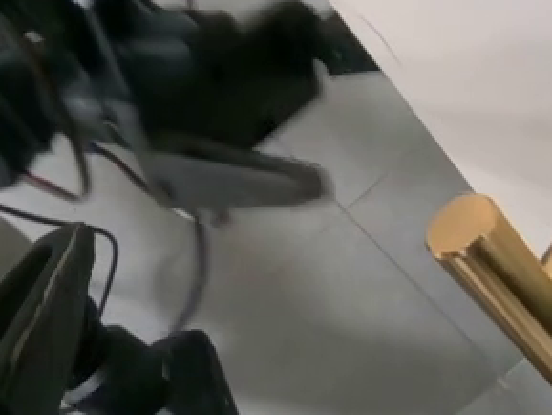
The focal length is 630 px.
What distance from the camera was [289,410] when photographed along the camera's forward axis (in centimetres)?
79.6

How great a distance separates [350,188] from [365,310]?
16.5cm

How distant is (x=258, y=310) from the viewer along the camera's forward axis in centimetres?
72.3

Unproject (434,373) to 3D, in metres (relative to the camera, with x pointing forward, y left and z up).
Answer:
(0.815, -0.214, -0.223)

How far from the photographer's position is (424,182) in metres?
0.687

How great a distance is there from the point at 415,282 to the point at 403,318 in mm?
53

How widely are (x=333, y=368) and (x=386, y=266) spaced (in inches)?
6.12

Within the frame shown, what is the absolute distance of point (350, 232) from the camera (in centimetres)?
69.9

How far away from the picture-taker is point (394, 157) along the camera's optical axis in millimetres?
669

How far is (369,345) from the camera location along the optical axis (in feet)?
2.535

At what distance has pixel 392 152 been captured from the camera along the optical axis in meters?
0.666

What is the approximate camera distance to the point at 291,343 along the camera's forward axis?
0.749m

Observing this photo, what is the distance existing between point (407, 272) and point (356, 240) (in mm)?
82

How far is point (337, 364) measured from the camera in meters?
0.778

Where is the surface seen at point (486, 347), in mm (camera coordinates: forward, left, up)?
(809, -280, -186)

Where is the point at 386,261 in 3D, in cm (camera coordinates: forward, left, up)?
(72.3, -13.0, -6.3)
